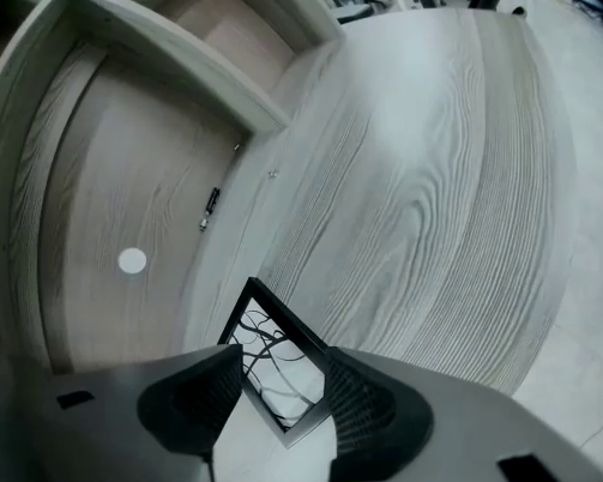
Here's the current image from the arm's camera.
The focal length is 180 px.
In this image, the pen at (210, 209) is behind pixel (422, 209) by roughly 0.199 meters.
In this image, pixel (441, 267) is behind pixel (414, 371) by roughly 0.056 meters.
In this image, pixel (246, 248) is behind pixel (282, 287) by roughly 0.050 meters.
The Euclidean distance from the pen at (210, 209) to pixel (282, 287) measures 0.238 meters.
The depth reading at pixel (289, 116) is 0.252 meters.
